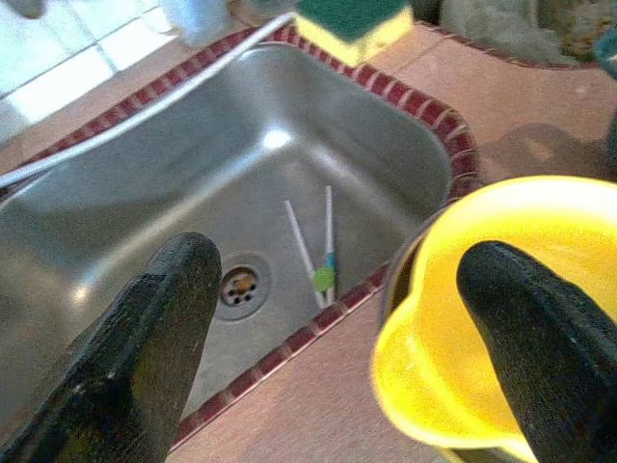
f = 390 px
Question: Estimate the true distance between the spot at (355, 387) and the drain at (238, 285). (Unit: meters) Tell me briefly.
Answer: The estimated distance from the drain at (238, 285) to the spot at (355, 387) is 0.27 m.

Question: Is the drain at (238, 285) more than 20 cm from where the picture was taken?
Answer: Yes.

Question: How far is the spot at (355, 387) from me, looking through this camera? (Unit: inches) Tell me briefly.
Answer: Looking through the camera, the spot at (355, 387) is about 8 in away.

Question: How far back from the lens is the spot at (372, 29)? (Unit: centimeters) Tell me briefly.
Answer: The estimated depth of the spot at (372, 29) from the camera is 33 cm.

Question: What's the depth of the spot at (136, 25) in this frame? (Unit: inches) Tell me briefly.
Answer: The distance from the camera to the spot at (136, 25) is 17 in.

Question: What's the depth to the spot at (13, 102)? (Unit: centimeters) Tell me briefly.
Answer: The spot at (13, 102) is at a depth of 42 cm.

